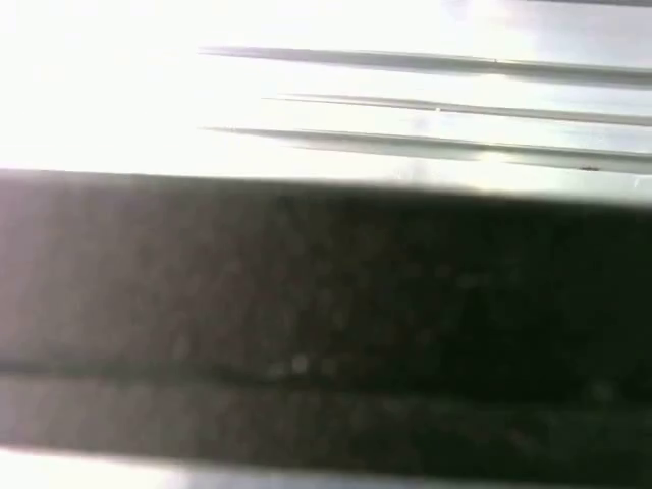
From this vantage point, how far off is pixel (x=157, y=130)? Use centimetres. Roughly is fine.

about 19 centimetres

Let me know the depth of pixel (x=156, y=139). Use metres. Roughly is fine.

about 0.19 metres

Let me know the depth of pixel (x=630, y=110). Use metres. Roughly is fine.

about 0.19 metres

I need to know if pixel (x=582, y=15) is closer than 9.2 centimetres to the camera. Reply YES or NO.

NO

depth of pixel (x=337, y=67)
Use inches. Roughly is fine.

about 8 inches

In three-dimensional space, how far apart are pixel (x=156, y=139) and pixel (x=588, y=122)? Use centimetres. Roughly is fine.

about 21 centimetres

